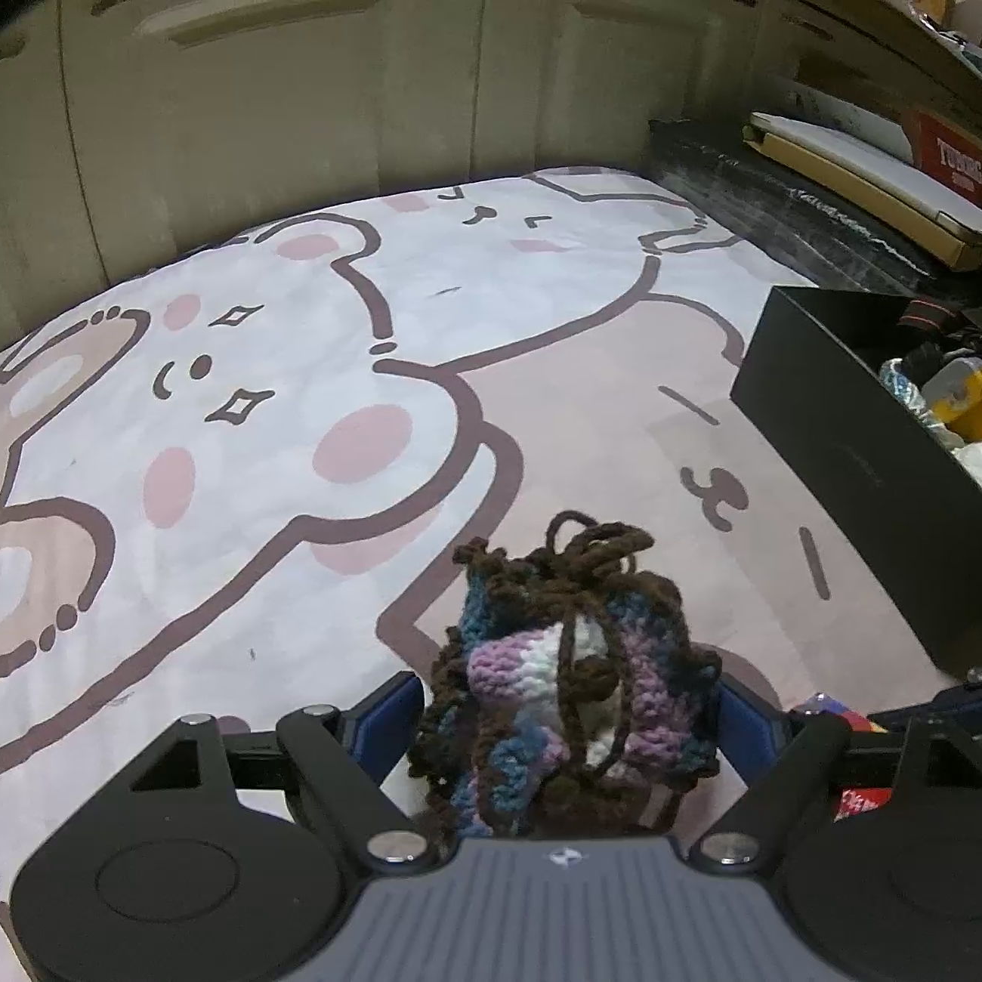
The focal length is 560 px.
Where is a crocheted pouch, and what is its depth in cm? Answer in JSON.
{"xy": [573, 680], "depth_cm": 12.6}
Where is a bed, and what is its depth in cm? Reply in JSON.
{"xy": [263, 424], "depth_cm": 23.6}
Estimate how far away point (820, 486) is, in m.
0.243
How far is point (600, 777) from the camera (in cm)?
11.9
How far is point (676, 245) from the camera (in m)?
0.407
